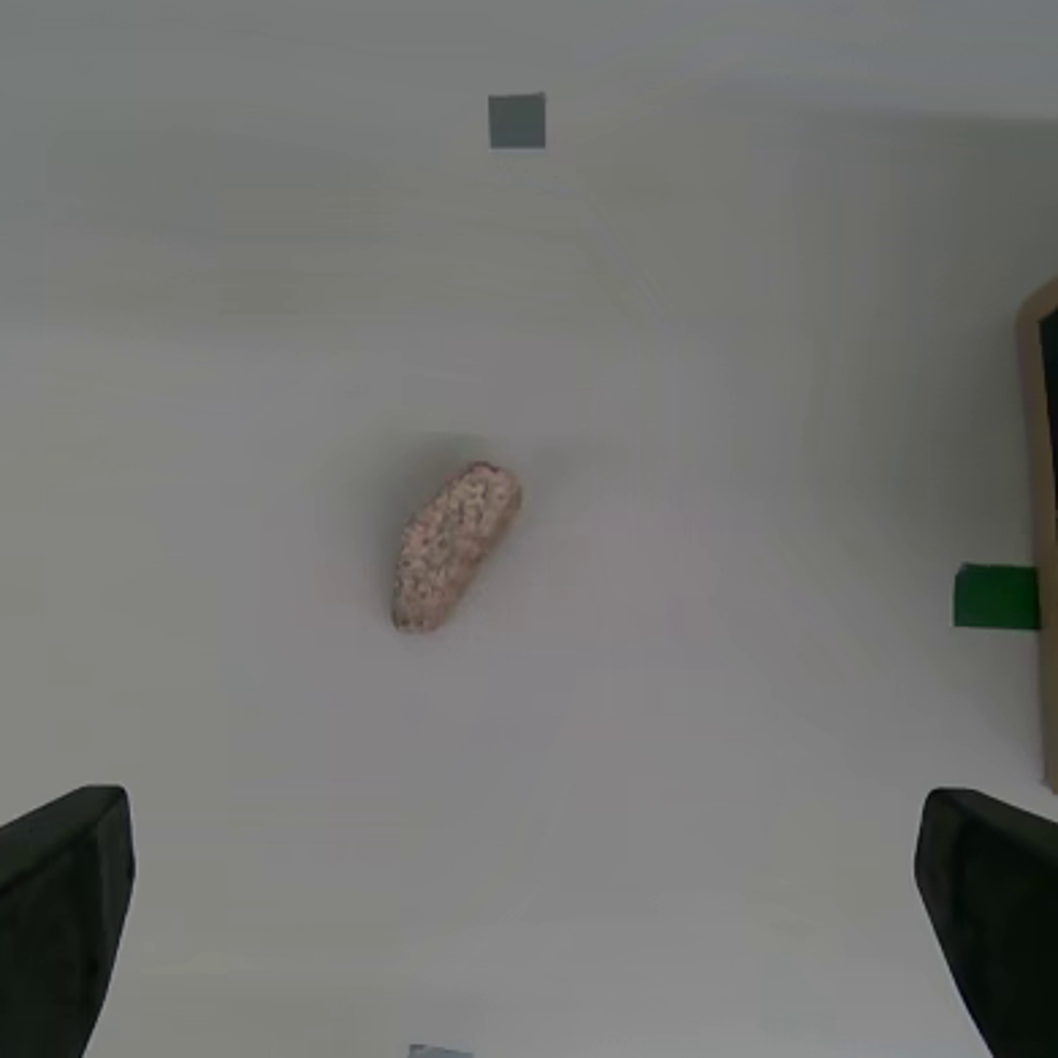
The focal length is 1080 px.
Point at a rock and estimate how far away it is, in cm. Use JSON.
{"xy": [454, 541], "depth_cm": 38.3}
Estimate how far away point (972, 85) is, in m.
0.430
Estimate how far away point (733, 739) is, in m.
0.409
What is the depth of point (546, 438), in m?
0.418
